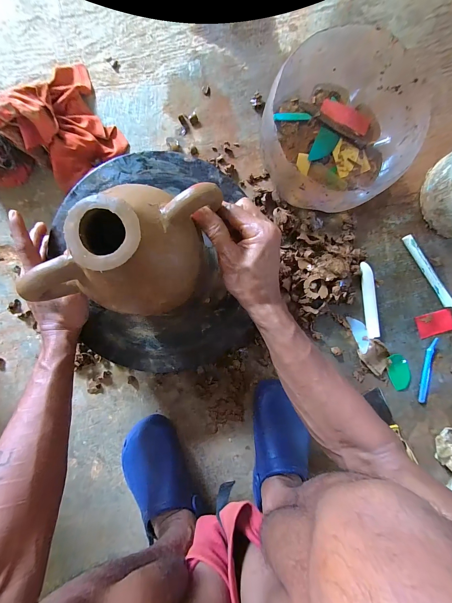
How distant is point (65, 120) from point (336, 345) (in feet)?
2.104

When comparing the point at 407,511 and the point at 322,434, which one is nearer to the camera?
the point at 407,511

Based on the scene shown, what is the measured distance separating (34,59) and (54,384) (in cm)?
56.6

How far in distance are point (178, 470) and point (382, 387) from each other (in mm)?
431

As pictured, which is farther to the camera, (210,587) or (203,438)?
(203,438)

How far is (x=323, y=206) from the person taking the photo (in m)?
0.405

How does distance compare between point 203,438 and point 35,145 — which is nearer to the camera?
point 35,145

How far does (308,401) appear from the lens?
298 mm

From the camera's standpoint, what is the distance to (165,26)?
45.3cm

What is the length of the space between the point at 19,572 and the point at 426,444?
66.2 centimetres

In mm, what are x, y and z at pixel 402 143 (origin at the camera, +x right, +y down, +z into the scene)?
(299, -267, 417)

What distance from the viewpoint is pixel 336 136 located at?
1.474 feet

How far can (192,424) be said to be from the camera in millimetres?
488

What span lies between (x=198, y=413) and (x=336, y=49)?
0.665 m

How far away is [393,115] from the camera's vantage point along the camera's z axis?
42.1 cm

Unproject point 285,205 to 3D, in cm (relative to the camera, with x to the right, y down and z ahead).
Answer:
(11.3, -18.3, 47.3)

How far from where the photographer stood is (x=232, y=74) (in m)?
0.466

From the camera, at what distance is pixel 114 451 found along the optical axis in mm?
483

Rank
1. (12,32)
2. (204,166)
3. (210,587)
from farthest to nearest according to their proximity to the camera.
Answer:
(12,32)
(204,166)
(210,587)

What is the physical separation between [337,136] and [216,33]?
295 millimetres

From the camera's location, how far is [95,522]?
0.484 metres

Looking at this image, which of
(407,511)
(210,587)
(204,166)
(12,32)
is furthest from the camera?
(12,32)

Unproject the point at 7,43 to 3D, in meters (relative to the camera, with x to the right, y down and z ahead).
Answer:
(-0.385, -0.454, 0.435)
